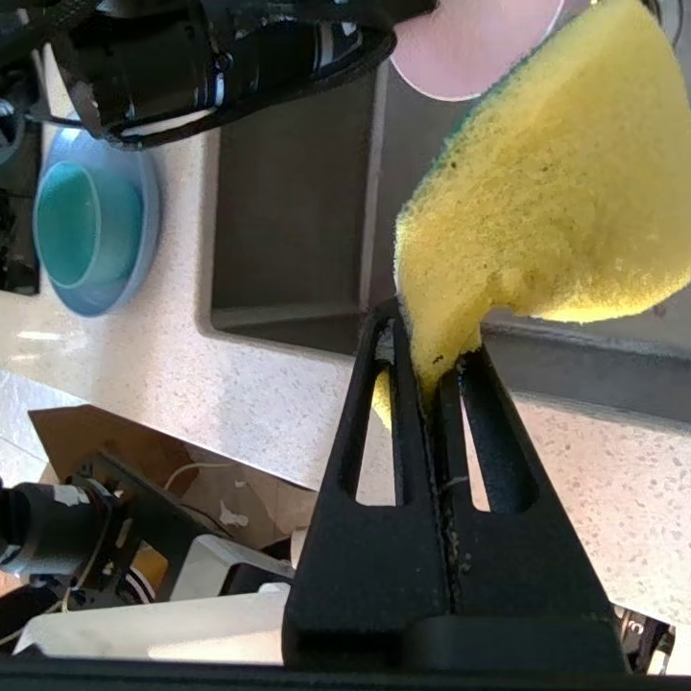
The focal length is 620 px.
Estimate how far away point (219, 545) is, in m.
0.550
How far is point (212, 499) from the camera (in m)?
1.853
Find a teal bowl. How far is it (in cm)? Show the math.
Pixel: (86, 204)
Edge pixels: (76, 287), (96, 168)
Apparent span = sqrt((96 - 76)^2 + (287 - 168)^2) = 121 px
True span: about 11.0 cm
Distance from the camera = focal length * true span / apparent span = 620 * 11.0 / 121 = 56.4 cm
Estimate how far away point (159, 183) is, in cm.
55.7
